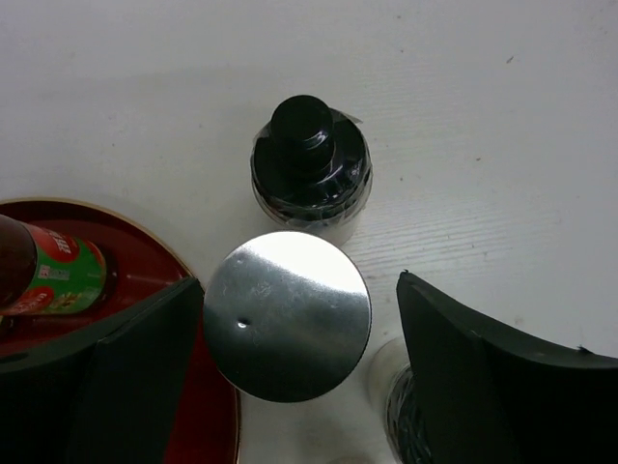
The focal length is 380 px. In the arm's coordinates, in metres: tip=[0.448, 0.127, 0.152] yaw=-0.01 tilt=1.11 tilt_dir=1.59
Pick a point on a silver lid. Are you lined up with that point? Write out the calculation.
Silver lid: pixel (288, 306)
Going straight down, the gripper lands at: (297, 284)
Gap right in the picture ≈ -0.001 m
Gap up in the picture ≈ -0.010 m
Picture right, in the arm's axes = (cos(yaw), sin(yaw)) = (cos(-0.01), sin(-0.01)) = (1.000, -0.010)
Picture up, in the arm's axes = (-sin(yaw), cos(yaw)) = (0.010, 1.000)
Move = gap right × picture right + gap up × picture up = -0.001 × (1.000, -0.010) + (-0.010) × (0.010, 1.000) = (-0.001, -0.010) m
New position = tip + move = (0.448, 0.127) + (-0.001, -0.010) = (0.447, 0.117) m
Length of the move = √((-0.001)² + (-0.010)²) = 0.010 m
Lined up (within 0.02 m)? 0.010 < 0.02, so yes
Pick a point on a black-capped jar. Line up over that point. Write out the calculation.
Black-capped jar: pixel (312, 176)
Going straight down, the gripper lands at: (297, 284)
Gap right in the picture ≈ 0.006 m
Gap up in the picture ≈ 0.049 m
Picture right, in the arm's axes = (cos(yaw), sin(yaw)) = (cos(-0.01), sin(-0.01)) = (1.000, -0.010)
Picture up, in the arm's axes = (-sin(yaw), cos(yaw)) = (0.010, 1.000)
Move = gap right × picture right + gap up × picture up = 0.006 × (1.000, -0.010) + 0.049 × (0.010, 1.000) = (0.006, 0.049) m
New position = tip + move = (0.448, 0.127) + (0.006, 0.049) = (0.454, 0.176) m
Length of the move = √(0.006² + 0.049²) = 0.049 m
Lined up before the move (within 0.02 m)? 0.049 ≥ 0.02, so no
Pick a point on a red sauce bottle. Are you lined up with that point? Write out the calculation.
Red sauce bottle: pixel (54, 273)
Going straight down, the gripper lands at: (297, 284)
Gap right in the picture ≈ -0.141 m
Gap up in the picture ≈ 0.015 m
Picture right, in the arm's axes = (cos(yaw), sin(yaw)) = (cos(-0.01), sin(-0.01)) = (1.000, -0.010)
Picture up, in the arm's axes = (-sin(yaw), cos(yaw)) = (0.010, 1.000)
Move = gap right × picture right + gap up × picture up = -0.141 × (1.000, -0.010) + 0.015 × (0.010, 1.000) = (-0.141, 0.016) m
New position = tip + move = (0.448, 0.127) + (-0.141, 0.016) = (0.307, 0.143) m
Length of the move = √((-0.141)² + 0.016²) = 0.142 m
Lined up (within 0.02 m)? 0.142 ≥ 0.02, so no
